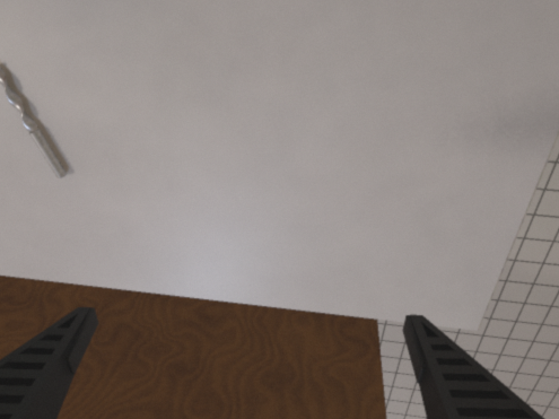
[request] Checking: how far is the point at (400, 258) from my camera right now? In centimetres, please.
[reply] 25.7 centimetres
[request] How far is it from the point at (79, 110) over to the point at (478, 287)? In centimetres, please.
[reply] 24.0 centimetres
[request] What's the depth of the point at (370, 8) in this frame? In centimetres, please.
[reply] 19.0 centimetres
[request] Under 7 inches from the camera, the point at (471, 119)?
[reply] Nope
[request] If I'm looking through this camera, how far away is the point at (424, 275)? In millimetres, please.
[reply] 261 millimetres
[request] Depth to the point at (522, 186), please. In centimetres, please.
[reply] 22.5 centimetres
